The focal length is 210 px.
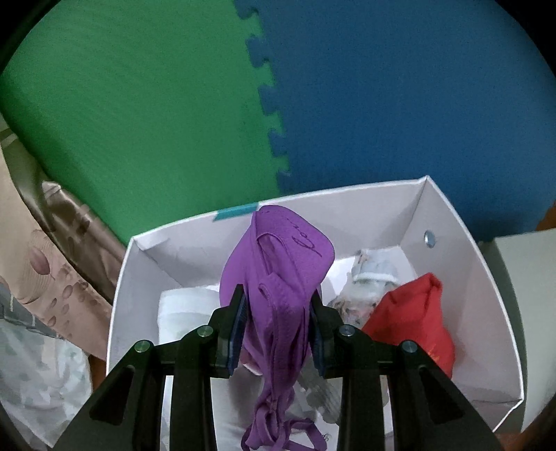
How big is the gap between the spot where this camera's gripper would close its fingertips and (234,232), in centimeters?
6.7

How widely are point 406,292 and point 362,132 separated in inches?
8.84

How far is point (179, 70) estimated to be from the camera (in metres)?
0.20

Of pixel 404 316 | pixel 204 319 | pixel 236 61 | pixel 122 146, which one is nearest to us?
pixel 404 316

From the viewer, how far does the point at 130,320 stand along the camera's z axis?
0.449ft

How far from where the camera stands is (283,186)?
34.8cm

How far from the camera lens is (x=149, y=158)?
0.31 metres

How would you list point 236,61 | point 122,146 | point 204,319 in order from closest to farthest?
1. point 204,319
2. point 236,61
3. point 122,146

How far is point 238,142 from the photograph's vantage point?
0.952ft

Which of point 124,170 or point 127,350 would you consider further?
point 124,170

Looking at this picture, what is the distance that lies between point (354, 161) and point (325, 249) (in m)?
0.24

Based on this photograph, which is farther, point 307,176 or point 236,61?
point 307,176

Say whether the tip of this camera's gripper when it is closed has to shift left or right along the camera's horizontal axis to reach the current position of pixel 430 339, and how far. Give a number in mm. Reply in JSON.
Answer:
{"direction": "right", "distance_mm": 100}

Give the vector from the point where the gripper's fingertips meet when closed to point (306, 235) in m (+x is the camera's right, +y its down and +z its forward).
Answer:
(0.016, -0.035, -0.018)

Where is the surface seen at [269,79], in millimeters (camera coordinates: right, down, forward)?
(-8, -193, 212)

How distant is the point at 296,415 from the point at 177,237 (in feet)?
0.66

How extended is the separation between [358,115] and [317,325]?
0.26 metres

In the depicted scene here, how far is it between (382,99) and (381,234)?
6.90 inches

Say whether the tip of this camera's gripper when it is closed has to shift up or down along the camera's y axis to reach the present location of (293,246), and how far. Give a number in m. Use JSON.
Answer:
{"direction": "up", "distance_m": 0.029}

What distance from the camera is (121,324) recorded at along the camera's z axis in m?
0.13

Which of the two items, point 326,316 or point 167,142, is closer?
point 326,316

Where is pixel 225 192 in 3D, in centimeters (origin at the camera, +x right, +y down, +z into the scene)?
(-9.0, -7.8, 36.6)

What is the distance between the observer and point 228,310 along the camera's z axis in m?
0.09

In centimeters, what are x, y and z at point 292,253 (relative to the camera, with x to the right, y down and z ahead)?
(0.8, 0.8, 10.7)

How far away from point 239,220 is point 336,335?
0.12 metres

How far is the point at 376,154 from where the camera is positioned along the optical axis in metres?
0.28

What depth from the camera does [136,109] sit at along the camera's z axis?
0.23m
